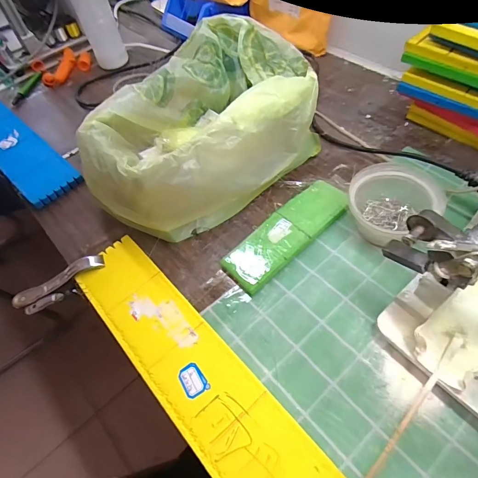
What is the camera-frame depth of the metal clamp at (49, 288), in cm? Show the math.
Opposite edges: (14, 307), (102, 257)
Actual size across the view ≈ 12.7 cm
Apparent size = √((102 - 14)² + (307 - 257)²) = 101 px
Focal length ≈ 350 px
Distance from the camera = focal length · actual size / apparent size = 350 · 12.7 / 101 = 44.0 cm
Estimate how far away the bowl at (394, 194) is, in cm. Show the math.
Opposite edges: (358, 231), (439, 184)
Actual size across the view ≈ 11.0 cm
Apparent size = √((439 - 358)² + (231 - 184)²) = 94 px
Distance from the camera = focal length · actual size / apparent size = 350 · 11.0 / 94 = 41.0 cm
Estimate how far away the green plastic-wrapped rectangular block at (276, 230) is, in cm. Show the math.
Opposite edges: (234, 280), (336, 187)
Actual size across the view ≈ 16.9 cm
Apparent size = √((336 - 234)² + (280 - 187)²) = 138 px
Distance from the camera = focal length · actual size / apparent size = 350 · 16.9 / 138 = 42.9 cm
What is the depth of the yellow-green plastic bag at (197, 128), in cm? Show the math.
Opposite edges: (100, 205), (302, 53)
Actual size across the view ≈ 34.1 cm
Apparent size = √((302 - 100)² + (205 - 53)²) = 253 px
Distance from the camera = focal length · actual size / apparent size = 350 · 34.1 / 253 = 47.2 cm
